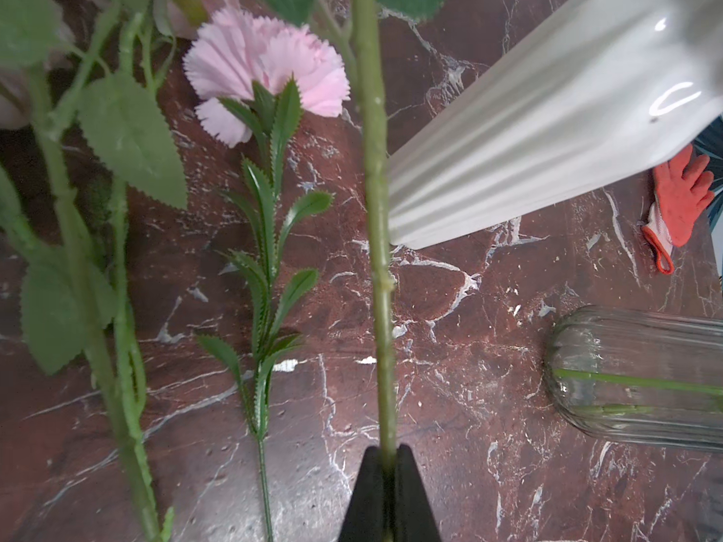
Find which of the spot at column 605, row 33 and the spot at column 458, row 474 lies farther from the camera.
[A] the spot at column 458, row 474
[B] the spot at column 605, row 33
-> A
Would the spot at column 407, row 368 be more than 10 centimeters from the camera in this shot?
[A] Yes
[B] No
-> A
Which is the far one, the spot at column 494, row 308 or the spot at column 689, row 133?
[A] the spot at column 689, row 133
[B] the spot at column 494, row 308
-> B
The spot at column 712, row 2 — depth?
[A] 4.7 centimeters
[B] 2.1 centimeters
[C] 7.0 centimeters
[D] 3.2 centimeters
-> C
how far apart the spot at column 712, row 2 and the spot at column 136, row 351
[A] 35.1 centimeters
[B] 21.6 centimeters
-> B
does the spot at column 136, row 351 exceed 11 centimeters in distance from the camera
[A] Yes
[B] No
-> A
